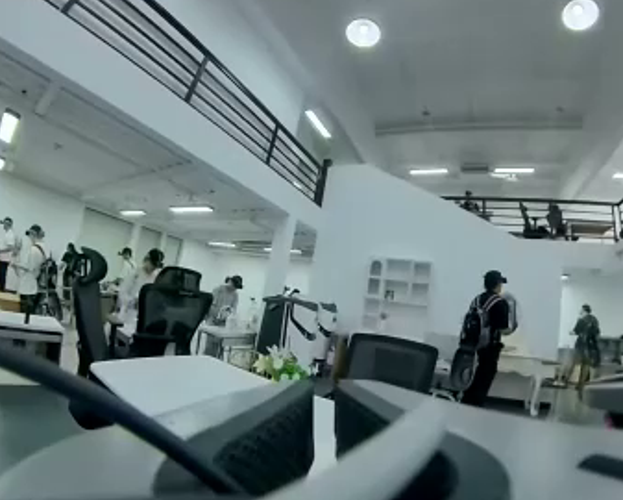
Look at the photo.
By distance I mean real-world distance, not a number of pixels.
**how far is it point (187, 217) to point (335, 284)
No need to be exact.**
Around 3.2 metres

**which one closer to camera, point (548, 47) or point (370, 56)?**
Point (548, 47)

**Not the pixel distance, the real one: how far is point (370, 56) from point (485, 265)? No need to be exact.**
Around 4.7 metres

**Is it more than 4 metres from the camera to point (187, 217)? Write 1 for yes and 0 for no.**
1

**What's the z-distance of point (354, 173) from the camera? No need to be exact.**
Around 5.1 metres

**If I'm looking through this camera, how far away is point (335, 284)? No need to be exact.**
Around 4.7 metres

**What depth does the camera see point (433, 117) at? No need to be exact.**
Around 6.3 metres

